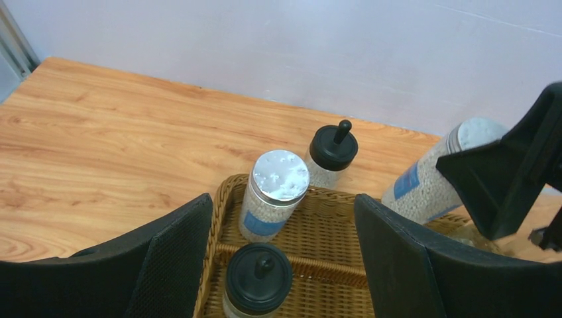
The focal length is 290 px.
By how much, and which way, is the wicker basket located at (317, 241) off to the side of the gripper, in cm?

right: 4.3

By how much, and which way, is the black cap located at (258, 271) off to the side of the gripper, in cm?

left: 2.3

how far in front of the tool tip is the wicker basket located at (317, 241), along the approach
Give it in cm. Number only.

9.4

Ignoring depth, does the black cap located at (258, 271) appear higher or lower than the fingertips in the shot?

lower

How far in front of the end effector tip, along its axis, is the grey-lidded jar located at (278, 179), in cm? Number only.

8.1

